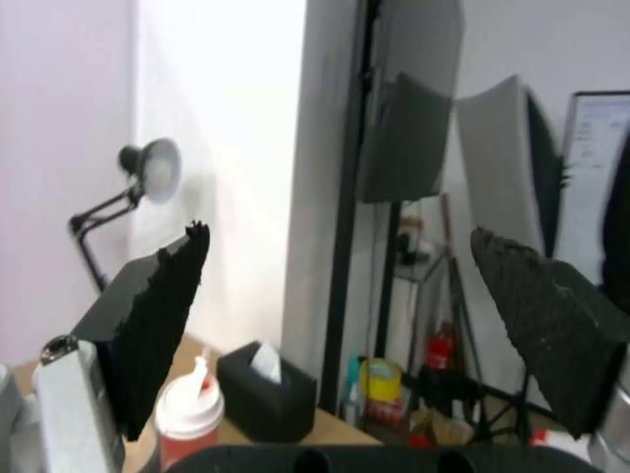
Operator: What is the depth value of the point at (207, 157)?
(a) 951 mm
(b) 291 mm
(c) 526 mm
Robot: (a)
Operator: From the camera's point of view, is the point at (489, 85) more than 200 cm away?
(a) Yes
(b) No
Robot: (a)
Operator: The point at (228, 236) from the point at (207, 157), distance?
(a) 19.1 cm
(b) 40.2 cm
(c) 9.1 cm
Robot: (a)
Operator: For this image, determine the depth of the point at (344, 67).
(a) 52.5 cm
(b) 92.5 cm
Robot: (b)
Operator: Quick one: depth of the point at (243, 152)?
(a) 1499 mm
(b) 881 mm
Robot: (b)
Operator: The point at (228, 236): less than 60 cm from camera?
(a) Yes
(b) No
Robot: (b)
